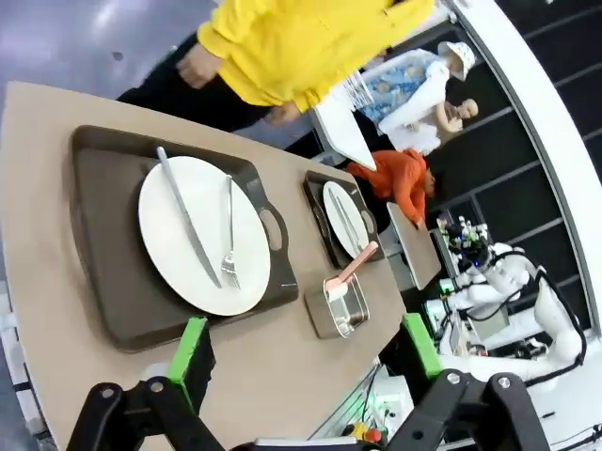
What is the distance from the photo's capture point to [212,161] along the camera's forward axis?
57.0 centimetres

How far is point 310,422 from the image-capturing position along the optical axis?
0.54 m

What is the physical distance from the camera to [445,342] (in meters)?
2.08

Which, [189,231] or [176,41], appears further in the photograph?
[176,41]

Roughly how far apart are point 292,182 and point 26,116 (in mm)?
625

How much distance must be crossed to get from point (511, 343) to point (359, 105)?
3.81 meters

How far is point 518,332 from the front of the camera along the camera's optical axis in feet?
11.99

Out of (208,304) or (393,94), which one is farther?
(393,94)

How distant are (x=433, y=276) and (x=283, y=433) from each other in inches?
89.02

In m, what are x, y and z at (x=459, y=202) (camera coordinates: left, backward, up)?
(-2.231, -4.434, 0.395)

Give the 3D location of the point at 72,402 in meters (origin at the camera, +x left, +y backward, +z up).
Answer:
(0.226, -0.254, -0.171)

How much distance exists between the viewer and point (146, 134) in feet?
1.58

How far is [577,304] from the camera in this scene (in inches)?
138.79

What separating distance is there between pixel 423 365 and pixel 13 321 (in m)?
0.35

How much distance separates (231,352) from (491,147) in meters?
4.70

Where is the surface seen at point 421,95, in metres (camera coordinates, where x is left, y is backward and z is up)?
(-0.718, -1.828, 0.801)

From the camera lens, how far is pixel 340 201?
41.74 inches

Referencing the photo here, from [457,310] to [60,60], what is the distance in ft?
9.07

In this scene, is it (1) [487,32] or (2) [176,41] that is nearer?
(2) [176,41]

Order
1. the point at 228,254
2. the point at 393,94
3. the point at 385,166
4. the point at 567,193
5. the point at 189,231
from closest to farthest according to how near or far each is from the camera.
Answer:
the point at 189,231 < the point at 228,254 < the point at 393,94 < the point at 385,166 < the point at 567,193

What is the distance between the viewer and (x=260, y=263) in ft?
1.87

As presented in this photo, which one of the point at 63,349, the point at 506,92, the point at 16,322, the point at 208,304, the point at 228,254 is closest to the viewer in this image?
the point at 16,322

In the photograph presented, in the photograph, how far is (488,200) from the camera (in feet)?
13.77
